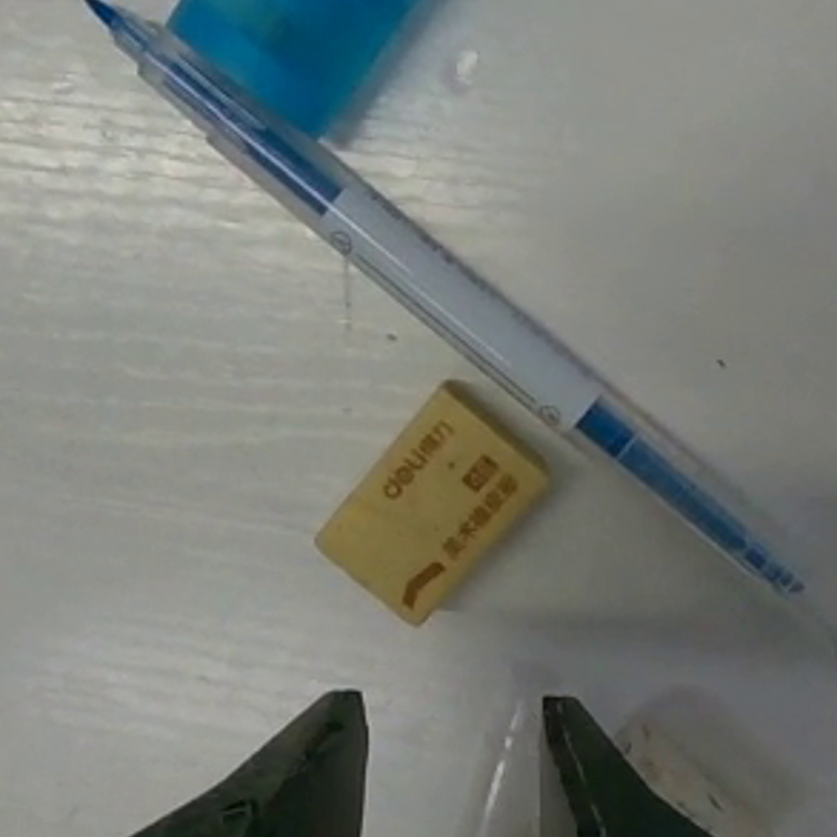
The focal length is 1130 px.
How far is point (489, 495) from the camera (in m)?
0.170
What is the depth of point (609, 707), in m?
0.190
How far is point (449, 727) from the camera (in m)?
0.193
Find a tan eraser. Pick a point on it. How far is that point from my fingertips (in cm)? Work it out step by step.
Where the fingertips would meet: at (446, 724), depth: about 14.9 cm
Tan eraser: at (435, 504), depth: about 17.1 cm
Ahead = object depth - fingertip depth = 17.1 - 14.9 = 2.2 cm
Right of the fingertips: about -0.2 cm
Down from the fingertips: about -3.1 cm
Straight-line distance = sqrt(ahead^2 + right^2 + down^2) = sqrt(2.2^2 + (-0.2)^2 + (-3.1)^2) = 3.8 cm
